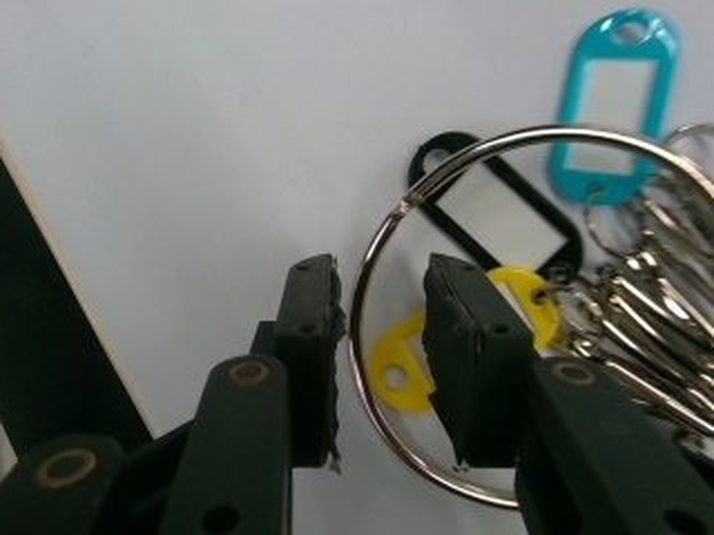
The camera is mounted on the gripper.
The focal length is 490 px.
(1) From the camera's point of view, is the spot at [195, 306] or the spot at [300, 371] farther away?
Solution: The spot at [195, 306]
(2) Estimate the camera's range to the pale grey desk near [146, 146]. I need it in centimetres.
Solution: Around 12.9 cm
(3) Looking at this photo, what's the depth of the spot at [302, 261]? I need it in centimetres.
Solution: Around 9.7 cm
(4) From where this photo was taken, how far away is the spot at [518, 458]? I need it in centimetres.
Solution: Around 7.4 cm
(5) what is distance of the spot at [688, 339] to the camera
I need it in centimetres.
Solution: Around 10.9 cm
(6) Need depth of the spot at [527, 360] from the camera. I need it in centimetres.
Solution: Around 7.3 cm
